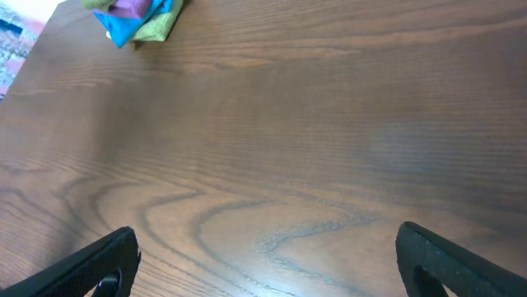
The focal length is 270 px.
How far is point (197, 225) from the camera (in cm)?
30.7
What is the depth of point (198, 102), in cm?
38.2
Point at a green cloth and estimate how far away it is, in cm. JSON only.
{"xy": [152, 32], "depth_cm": 47.8}
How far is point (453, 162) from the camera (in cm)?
22.0
